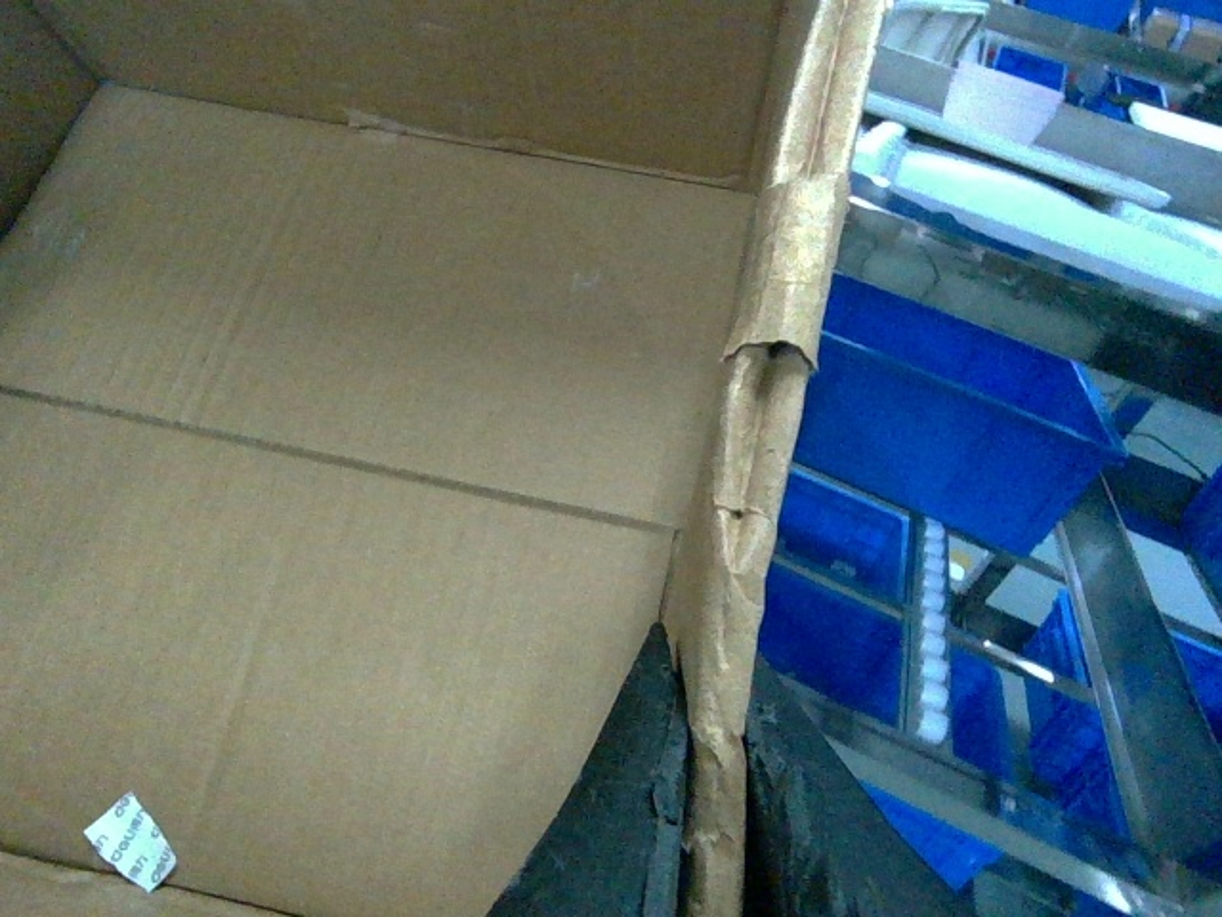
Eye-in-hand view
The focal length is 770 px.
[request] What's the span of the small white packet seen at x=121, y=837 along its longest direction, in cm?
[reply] 2.8
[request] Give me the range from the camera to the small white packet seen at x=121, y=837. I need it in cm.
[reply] 24.3
